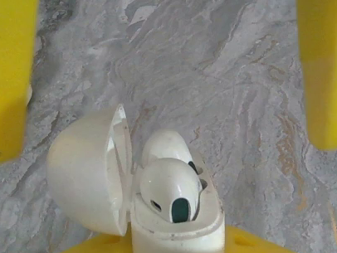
does the lid @ <89, 170> exceed 10 centimeters in distance from the camera Answer: No.
Compute the depth of point <61, 77> in camera coordinates. Answer: Somewhere near 30.7 centimeters.
Please compute the straight-line distance between the lid @ <89, 170> and point <136, 232>. Answer: The distance is about 1.5 centimeters.
From where this photo was taken, how far away is point <71, 202>? Answer: It's roughly 6.2 centimeters from the lens.
Which of point <142, 137> and point <55, 167> is the camera farther from? Answer: Point <142, 137> is further away.
between point <314, 164> and point <289, 66> which is further from camera Answer: I think point <289, 66>.
how about point <136, 232>, is it farther than 3 centimeters from the camera Answer: Yes.
how far away is point <71, 202> from point <142, 137> Answer: That's roughly 19.3 centimeters.
